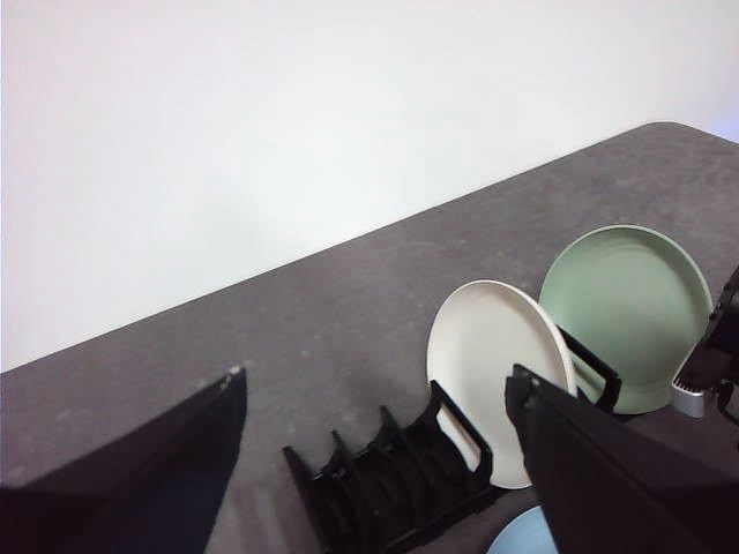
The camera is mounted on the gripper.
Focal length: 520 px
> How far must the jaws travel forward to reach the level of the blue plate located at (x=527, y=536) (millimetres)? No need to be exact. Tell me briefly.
Roughly 259 millimetres ahead of the tips.
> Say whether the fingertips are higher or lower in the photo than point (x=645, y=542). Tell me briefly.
In the photo, the fingertips appear higher than point (x=645, y=542).
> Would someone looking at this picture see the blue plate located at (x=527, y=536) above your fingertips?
No.
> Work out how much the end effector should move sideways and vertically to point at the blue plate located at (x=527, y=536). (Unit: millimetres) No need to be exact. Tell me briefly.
Roughly 138 millimetres right and 324 millimetres down.
